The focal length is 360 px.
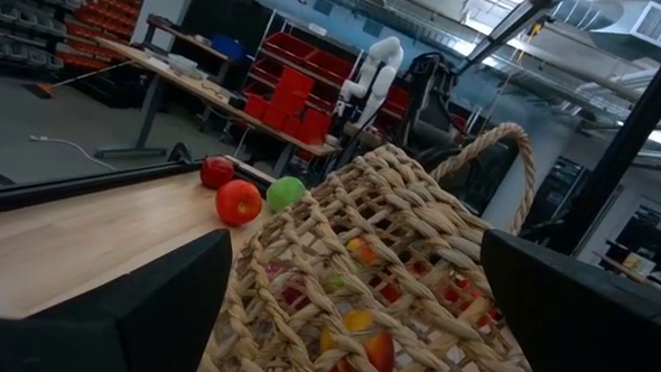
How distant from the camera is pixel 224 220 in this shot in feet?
1.92

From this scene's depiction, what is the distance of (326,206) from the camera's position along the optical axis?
230mm

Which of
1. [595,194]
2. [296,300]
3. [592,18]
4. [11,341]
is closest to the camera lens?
[11,341]

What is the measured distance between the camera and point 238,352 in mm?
182

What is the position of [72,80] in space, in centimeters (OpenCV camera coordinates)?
(-266.9, -109.4, 370.4)

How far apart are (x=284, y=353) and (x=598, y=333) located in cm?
14.0

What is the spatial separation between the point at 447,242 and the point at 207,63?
470.3 cm

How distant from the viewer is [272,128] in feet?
7.59

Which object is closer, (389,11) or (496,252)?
(496,252)

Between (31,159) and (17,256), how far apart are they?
2.44 m

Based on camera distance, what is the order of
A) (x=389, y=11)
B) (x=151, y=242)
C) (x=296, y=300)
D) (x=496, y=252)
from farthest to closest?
(x=389, y=11) → (x=151, y=242) → (x=296, y=300) → (x=496, y=252)

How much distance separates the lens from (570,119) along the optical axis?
4582 mm

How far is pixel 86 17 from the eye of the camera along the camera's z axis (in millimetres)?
3696

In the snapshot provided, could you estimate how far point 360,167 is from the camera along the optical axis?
0.24m

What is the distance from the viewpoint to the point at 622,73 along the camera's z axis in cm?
367.2

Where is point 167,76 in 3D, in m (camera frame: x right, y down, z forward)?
(-1.103, -0.739, 2.437)

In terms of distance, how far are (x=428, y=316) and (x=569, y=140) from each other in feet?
17.71

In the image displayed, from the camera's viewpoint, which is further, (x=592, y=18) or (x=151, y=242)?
(x=592, y=18)

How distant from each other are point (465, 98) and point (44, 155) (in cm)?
453.7

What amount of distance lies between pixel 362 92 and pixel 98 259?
2259 millimetres

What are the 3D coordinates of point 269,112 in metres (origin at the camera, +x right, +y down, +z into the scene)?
(-0.385, -0.462, 2.287)

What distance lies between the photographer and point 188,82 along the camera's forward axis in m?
2.49

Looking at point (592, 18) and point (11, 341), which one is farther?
point (592, 18)
